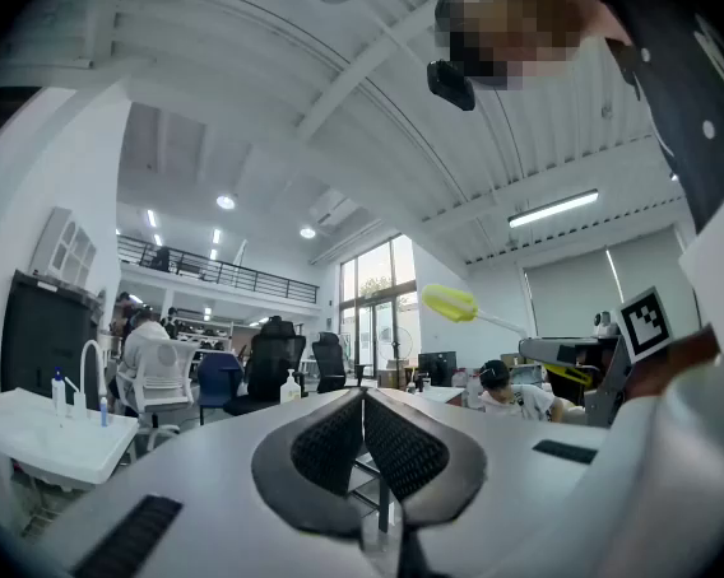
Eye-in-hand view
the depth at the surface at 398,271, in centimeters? About 536.4 centimeters
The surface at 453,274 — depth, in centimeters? About 402.4 centimeters
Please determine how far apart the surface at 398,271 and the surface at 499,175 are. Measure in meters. About 3.842 meters
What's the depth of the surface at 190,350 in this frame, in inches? About 46.5 inches
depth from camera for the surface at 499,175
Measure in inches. About 63.6 inches
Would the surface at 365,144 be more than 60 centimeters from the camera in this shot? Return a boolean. True
